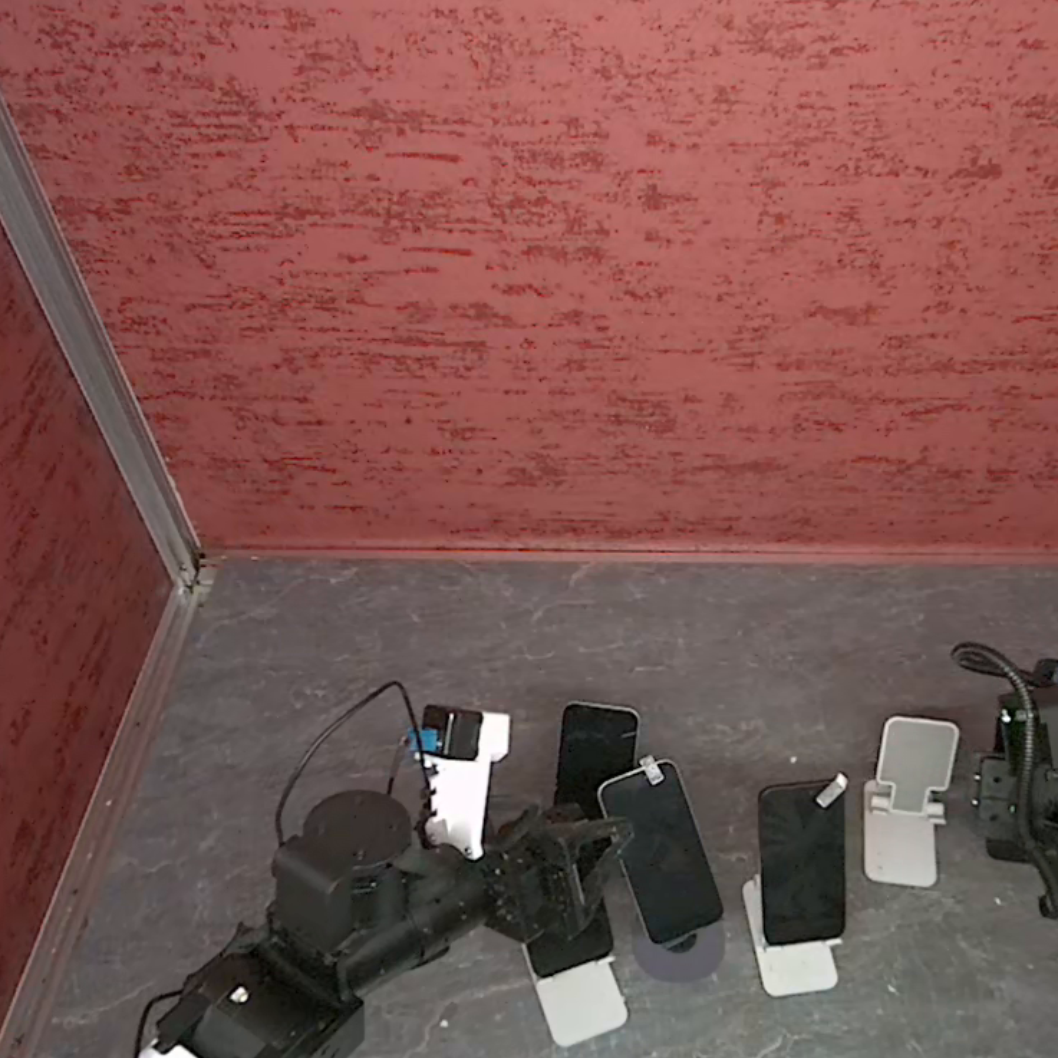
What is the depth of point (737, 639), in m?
1.163
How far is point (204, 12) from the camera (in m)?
0.808
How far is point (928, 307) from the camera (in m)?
0.998
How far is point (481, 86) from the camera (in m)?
0.844
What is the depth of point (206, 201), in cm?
92.8
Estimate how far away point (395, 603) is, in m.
1.193
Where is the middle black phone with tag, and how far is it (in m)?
(800, 830), 0.887 m
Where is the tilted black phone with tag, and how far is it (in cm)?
(656, 826), 85.2 cm
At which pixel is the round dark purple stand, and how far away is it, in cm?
(689, 958), 92.6 cm
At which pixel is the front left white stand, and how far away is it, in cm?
(580, 1001), 89.1 cm
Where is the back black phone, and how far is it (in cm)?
(593, 741), 94.5 cm
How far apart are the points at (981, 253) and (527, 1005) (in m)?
0.790
